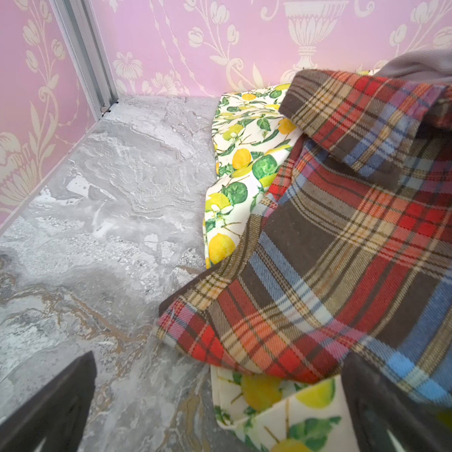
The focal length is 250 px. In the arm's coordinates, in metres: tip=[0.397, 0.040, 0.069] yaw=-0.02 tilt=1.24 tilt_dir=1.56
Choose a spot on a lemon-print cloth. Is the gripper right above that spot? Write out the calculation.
Lemon-print cloth: pixel (255, 137)
Where the gripper would land: (218, 402)
Error right in the image ≈ 0.037 m
Error up in the image ≈ 0.195 m
Image right, in the arm's axes = (cos(yaw), sin(yaw)) = (cos(-0.02), sin(-0.02)) = (1.000, -0.020)
Image up, in the arm's axes = (-sin(yaw), cos(yaw)) = (0.020, 1.000)
Move = error right × image right + error up × image up = 0.037 × (1.000, -0.020) + 0.195 × (0.020, 1.000) = (0.041, 0.194) m
Target = tip + move = (0.397, 0.040) + (0.041, 0.194) = (0.438, 0.234) m
Length of the move = √(0.041² + 0.194²) = 0.198 m
Lined up (within 0.02 m)? 0.198 ≥ 0.02, so no
